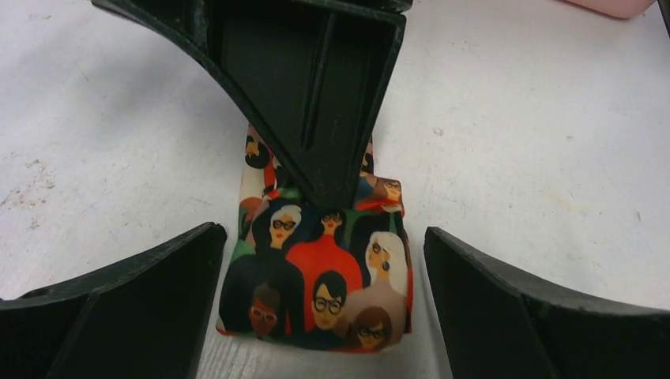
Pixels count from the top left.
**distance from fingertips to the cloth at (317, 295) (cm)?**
5.2 centimetres

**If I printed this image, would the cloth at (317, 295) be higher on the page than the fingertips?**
no

